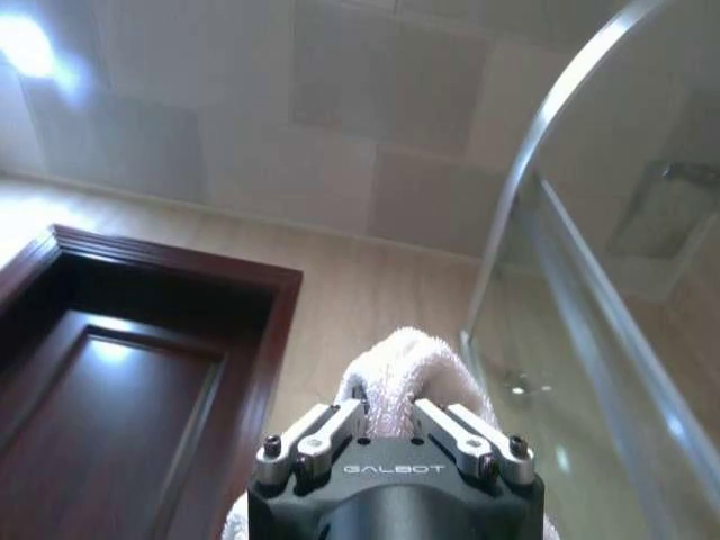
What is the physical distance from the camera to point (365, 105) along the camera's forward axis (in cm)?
92.8

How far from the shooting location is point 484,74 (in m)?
0.89

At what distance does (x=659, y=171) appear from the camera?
26.58 inches

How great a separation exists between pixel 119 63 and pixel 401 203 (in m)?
0.70

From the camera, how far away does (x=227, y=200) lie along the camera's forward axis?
99.5 centimetres

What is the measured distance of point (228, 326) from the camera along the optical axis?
699 mm

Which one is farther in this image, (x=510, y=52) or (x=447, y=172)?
(x=447, y=172)

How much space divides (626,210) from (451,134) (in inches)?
16.49

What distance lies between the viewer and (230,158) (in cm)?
95.6

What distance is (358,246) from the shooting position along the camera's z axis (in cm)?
110.0

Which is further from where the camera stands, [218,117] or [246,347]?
[218,117]

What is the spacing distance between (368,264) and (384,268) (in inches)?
1.80

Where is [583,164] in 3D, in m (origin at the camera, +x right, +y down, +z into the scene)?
(0.403, -0.157, 0.672)

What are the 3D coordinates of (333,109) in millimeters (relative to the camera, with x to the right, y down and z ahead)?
(-74, -321, 931)

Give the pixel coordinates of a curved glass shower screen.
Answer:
(585, 259)

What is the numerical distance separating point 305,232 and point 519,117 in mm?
617

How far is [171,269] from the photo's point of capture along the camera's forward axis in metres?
0.65

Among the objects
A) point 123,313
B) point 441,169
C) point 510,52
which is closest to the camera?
point 123,313
